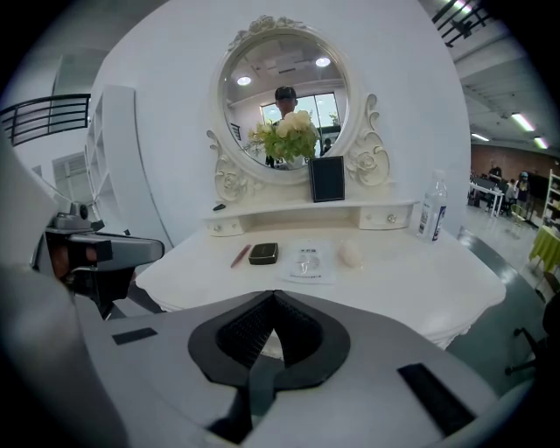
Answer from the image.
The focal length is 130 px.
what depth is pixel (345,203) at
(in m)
0.333 m.

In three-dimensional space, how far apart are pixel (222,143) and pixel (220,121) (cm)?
9.0 cm.

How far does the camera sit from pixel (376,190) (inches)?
15.0 in.

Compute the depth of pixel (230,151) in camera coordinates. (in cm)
44.2 cm.

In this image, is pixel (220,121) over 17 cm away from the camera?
Yep.

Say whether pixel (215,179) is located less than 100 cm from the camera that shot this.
Yep.

